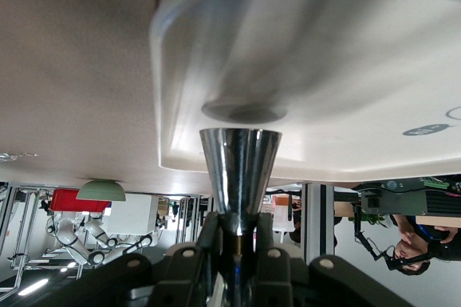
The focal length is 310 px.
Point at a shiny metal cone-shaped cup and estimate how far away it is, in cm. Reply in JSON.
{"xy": [240, 154], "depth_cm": 13.0}
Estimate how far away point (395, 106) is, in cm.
13.5
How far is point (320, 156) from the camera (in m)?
0.278
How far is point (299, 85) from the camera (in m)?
0.117
